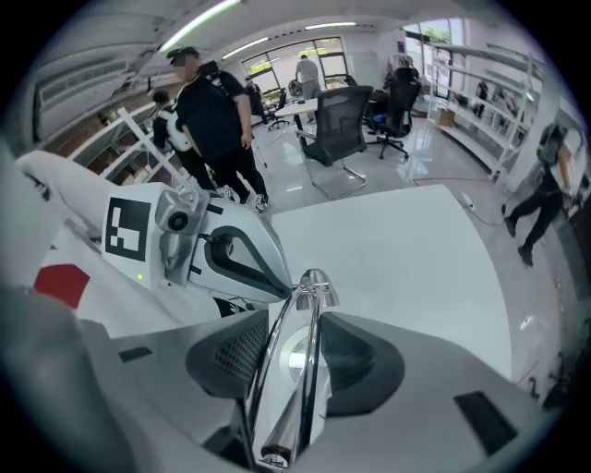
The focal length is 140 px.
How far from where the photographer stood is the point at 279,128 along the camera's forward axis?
10.746ft

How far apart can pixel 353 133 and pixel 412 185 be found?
1.064m

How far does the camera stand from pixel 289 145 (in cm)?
252.5

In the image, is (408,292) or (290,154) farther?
(290,154)

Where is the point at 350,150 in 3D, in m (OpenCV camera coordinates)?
(0.521, -0.810, 1.034)

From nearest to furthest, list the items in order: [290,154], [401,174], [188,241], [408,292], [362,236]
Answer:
[188,241] → [408,292] → [362,236] → [401,174] → [290,154]

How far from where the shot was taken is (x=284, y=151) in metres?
2.420

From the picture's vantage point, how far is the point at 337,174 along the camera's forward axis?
1704 millimetres

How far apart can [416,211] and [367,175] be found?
1603 mm

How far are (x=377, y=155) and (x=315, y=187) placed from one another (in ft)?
3.788

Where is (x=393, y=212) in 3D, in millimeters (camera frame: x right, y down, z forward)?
(286, -83, 332)

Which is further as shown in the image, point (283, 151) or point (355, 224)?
point (283, 151)

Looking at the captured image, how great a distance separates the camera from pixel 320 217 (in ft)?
1.296

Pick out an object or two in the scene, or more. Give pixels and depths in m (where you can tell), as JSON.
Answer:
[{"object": "white table", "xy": [406, 260], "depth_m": 0.268}, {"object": "chrome joint", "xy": [314, 285]}]

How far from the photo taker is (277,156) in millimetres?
2401

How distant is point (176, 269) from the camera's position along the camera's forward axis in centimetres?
11.3

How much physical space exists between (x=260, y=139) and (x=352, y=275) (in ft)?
13.366

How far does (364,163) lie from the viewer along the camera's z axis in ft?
5.540
